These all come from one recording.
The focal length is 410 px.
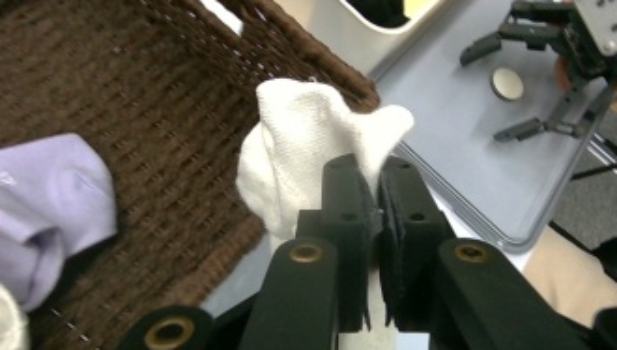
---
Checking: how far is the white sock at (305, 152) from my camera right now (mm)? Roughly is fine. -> Approximately 129 millimeters.
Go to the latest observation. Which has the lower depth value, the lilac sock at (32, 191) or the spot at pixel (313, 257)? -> Pretty sure it's the spot at pixel (313, 257).
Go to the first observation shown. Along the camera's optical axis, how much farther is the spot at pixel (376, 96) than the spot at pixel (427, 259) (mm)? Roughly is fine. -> The spot at pixel (376, 96) sits 129 millimeters further back.
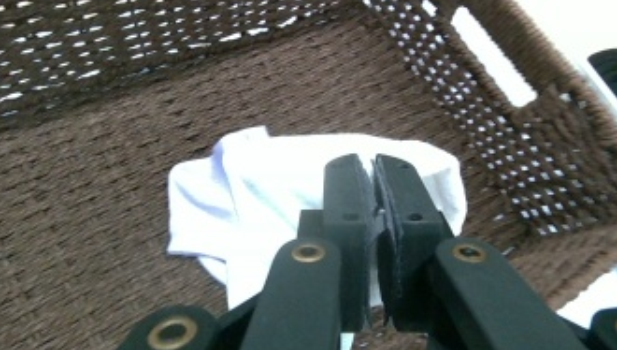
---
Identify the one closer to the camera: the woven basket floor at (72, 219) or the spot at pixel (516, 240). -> The woven basket floor at (72, 219), it seems.
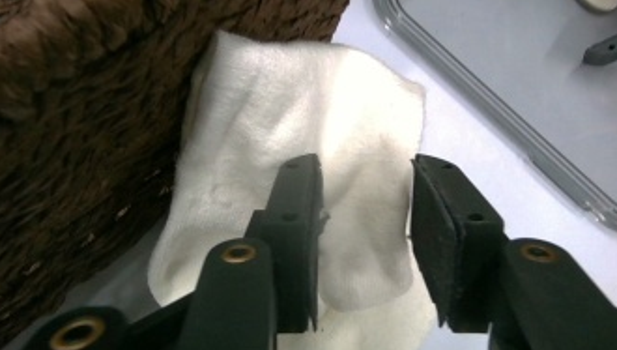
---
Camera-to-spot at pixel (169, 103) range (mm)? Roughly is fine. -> Approximately 84 millimeters.
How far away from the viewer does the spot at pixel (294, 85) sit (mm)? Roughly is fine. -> Approximately 89 millimeters.
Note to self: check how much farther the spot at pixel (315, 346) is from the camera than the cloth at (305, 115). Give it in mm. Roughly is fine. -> By about 63 millimeters.
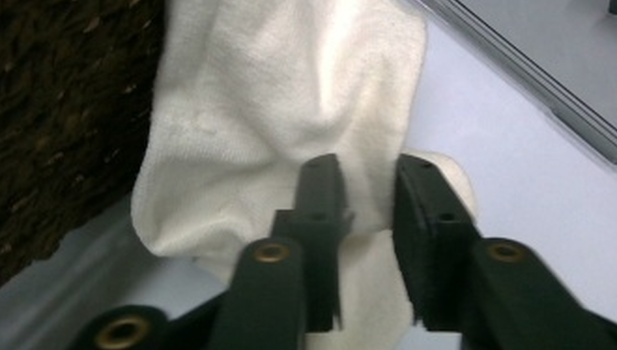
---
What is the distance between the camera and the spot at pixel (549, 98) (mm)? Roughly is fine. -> Somewhere near 192 millimeters.
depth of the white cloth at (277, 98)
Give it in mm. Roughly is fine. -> Roughly 89 millimeters.
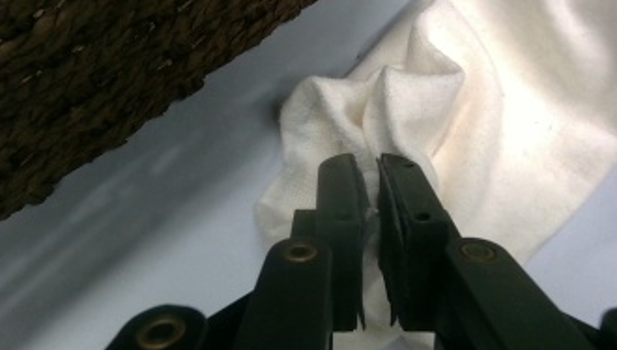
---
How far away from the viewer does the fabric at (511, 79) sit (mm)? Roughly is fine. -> The depth is 115 millimeters.
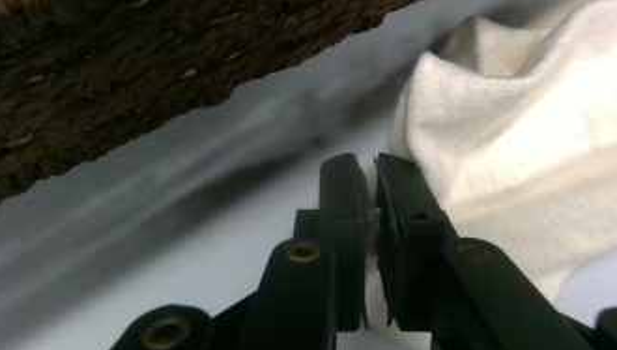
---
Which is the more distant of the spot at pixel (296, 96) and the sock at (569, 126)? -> The spot at pixel (296, 96), I'd say.
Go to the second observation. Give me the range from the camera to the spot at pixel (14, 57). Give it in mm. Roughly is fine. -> 244 millimeters from the camera.
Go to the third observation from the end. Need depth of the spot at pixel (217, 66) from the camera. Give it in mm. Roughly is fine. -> Depth: 86 millimeters.
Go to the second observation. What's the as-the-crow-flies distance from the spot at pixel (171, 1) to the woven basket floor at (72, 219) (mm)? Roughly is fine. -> They're about 152 millimeters apart.
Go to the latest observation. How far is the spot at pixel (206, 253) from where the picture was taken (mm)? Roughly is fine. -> About 113 millimeters from the camera.
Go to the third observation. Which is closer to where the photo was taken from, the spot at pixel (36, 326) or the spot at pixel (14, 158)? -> The spot at pixel (14, 158) is closest.
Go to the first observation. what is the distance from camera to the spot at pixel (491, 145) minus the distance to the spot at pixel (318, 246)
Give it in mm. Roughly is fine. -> Something like 293 millimeters.
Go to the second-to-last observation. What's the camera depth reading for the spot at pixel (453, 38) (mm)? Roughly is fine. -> It's 110 millimeters away.
